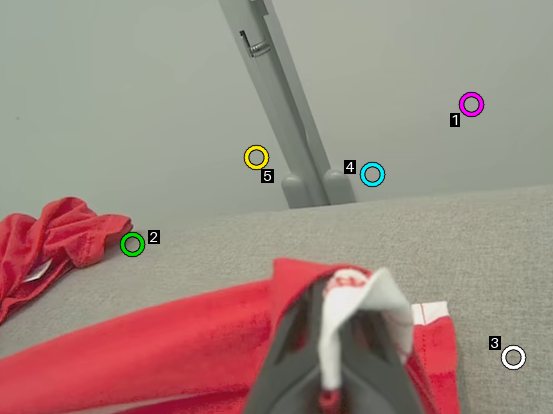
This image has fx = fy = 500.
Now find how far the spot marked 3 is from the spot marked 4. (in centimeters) Around 49.0 cm.
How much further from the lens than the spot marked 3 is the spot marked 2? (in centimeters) Around 26.5 cm.
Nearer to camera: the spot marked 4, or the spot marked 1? The spot marked 1.
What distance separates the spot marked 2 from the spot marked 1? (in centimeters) Around 39.4 cm.
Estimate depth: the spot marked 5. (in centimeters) Around 73.6 cm.
